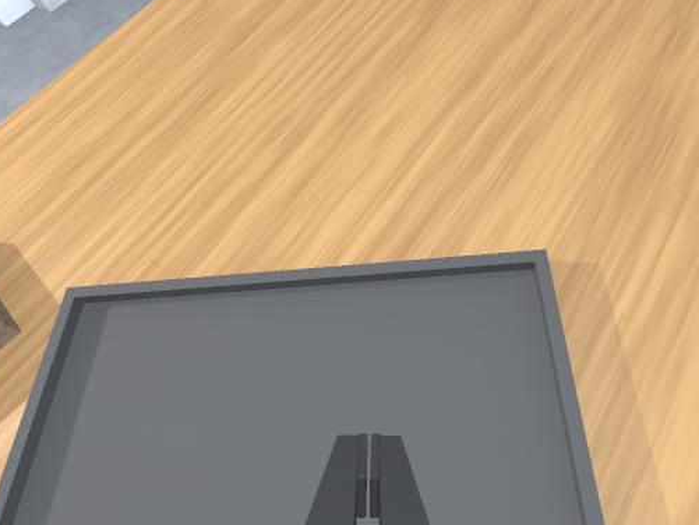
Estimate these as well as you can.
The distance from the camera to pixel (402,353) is 9.0 in.
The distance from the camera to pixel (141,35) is 15.8 in.
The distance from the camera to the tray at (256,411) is 9.1 in.
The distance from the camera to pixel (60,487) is 9.2 in.
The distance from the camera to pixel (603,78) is 11.3 in.
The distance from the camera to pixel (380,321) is 9.4 in.
